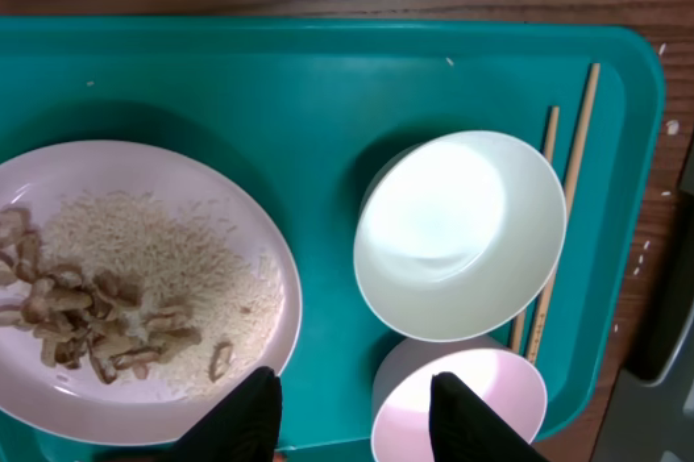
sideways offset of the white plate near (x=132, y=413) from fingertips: 14.2 centimetres left
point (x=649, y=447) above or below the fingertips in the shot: below
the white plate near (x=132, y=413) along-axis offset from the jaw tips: 12.1 centimetres
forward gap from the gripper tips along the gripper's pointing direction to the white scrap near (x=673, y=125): 21.5 centimetres
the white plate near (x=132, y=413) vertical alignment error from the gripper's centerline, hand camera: 14.6 centimetres down
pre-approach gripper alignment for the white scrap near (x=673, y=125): 21.0 centimetres right, then 1.6 centimetres up
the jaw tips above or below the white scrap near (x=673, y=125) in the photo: below
